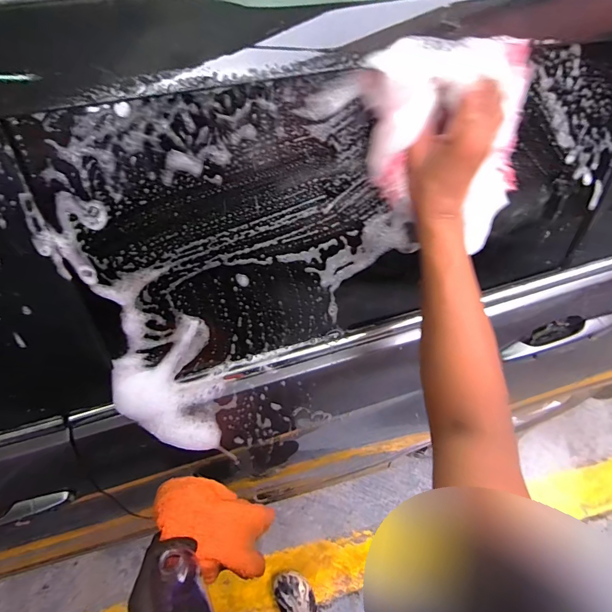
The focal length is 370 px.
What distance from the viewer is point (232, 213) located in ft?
1.367

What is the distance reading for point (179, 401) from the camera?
54.9 centimetres

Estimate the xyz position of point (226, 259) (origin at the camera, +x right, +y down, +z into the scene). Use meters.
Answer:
(-0.095, -0.056, 0.446)

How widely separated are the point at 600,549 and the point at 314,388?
1740 mm

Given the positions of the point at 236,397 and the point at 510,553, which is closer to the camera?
the point at 236,397

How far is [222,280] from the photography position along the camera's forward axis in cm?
46.4

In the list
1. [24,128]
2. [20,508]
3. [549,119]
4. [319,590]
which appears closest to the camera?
[24,128]

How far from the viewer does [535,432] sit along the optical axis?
179.5 cm

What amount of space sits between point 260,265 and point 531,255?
43.8cm

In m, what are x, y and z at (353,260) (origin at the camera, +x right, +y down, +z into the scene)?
(0.064, -0.061, 0.499)

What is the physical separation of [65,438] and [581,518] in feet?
6.563

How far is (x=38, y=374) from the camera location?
115.4 cm

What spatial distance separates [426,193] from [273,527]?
145.5 centimetres

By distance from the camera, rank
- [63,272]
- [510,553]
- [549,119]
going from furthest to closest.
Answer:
[510,553]
[549,119]
[63,272]

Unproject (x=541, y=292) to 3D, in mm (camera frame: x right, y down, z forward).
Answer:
(407, -24, 644)

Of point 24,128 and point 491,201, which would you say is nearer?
point 24,128

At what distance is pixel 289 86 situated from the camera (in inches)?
14.29

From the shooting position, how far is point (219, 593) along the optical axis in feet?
4.531

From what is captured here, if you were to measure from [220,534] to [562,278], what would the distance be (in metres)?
0.653

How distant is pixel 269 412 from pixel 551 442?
172.9 centimetres

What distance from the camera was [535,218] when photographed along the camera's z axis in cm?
55.0

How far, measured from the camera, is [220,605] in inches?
53.34

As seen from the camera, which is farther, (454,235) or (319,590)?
(319,590)
